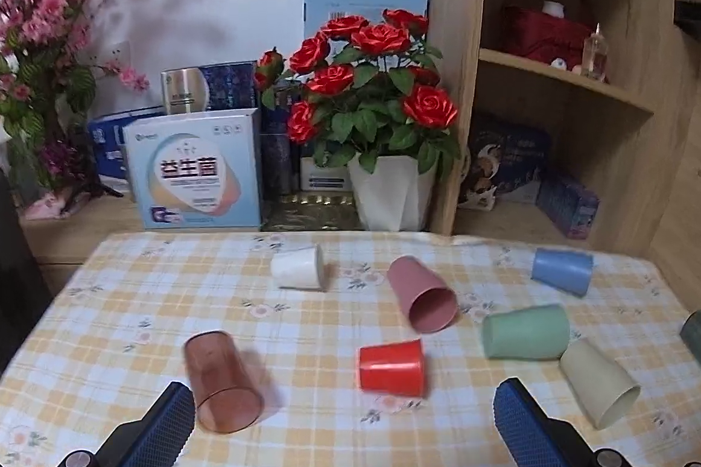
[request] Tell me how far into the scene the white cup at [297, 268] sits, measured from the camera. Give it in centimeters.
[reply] 51.2 centimeters
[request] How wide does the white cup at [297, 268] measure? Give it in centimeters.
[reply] 7.6 centimeters
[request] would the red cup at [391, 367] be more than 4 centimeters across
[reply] Yes
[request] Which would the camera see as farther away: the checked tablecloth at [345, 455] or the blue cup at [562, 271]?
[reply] The blue cup
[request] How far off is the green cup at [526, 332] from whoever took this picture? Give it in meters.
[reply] 0.409 meters
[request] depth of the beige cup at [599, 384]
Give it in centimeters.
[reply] 33.6 centimeters
